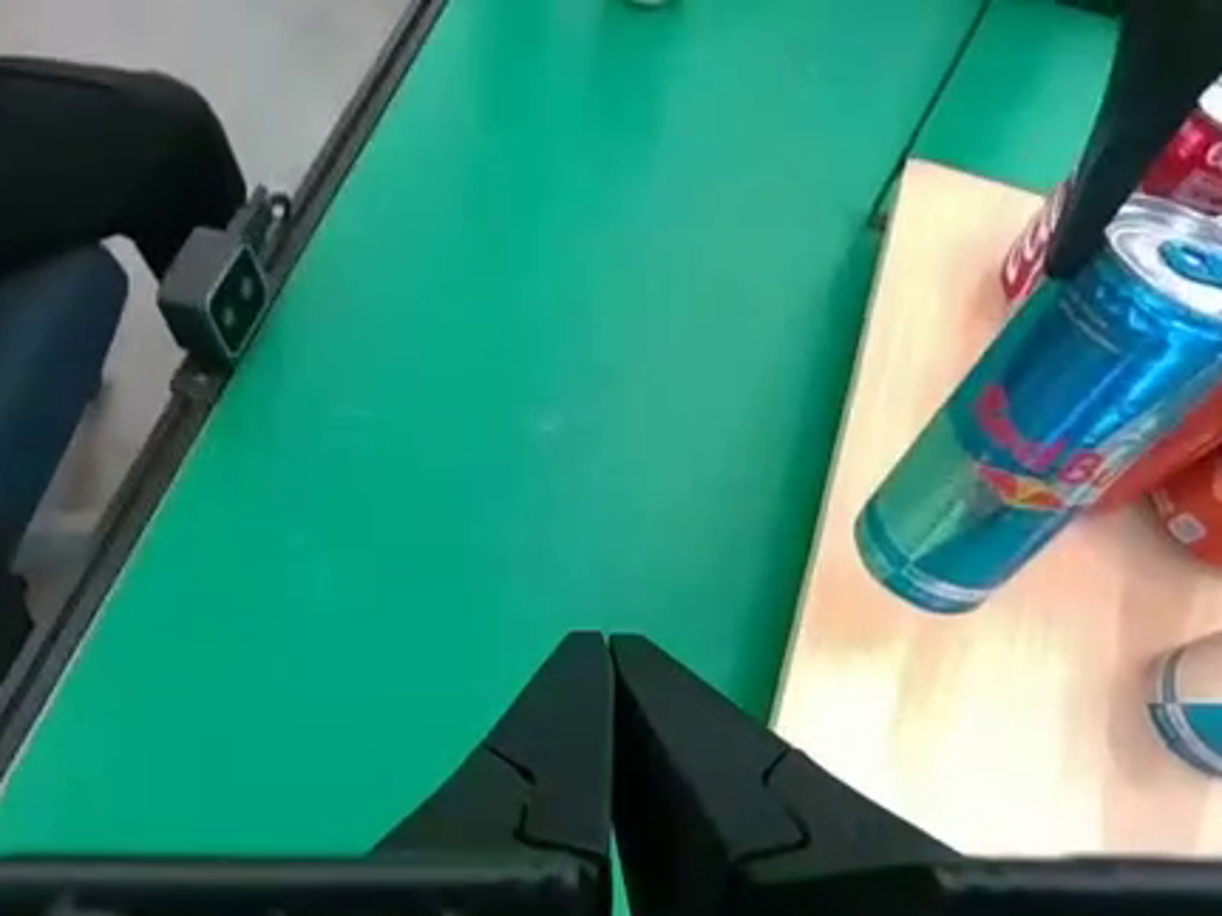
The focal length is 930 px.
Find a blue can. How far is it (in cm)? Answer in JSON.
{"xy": [1124, 341], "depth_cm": 23.2}
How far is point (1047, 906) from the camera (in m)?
0.034
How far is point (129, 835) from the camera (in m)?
0.364
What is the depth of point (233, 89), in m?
1.660
